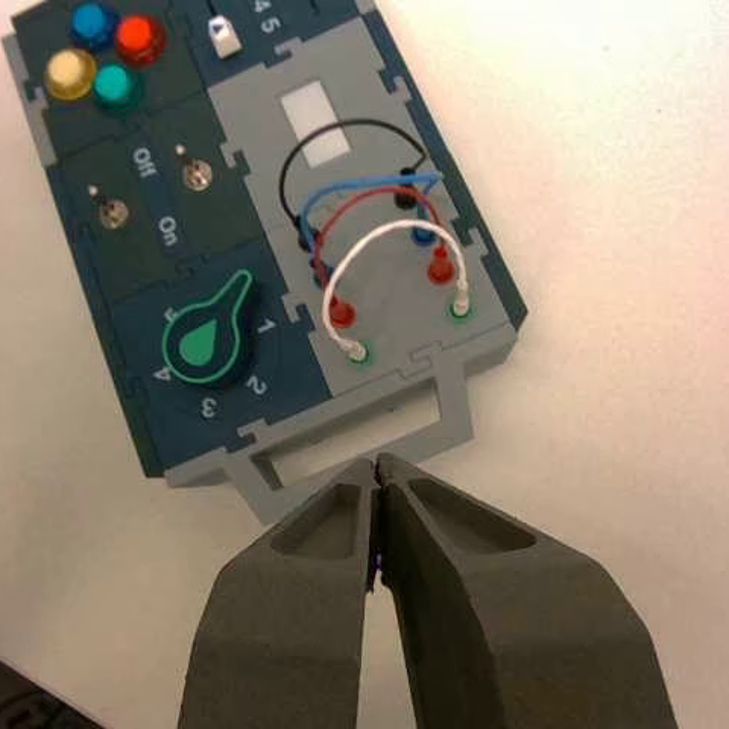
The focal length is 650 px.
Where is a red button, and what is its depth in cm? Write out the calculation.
Position in the image: (142, 34)
Edge pixels: (116, 41), (164, 41)
Size in the image = 164 − 116 = 48 px
Actual size ≈ 2.8 cm
Depth = focal length × actual size / size in the image = 650 × 2.8 / 48 = 37.9 cm
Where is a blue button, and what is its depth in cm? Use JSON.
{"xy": [96, 41], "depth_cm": 38.8}
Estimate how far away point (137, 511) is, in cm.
43.0
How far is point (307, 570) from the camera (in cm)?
8.2
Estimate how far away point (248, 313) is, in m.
0.342
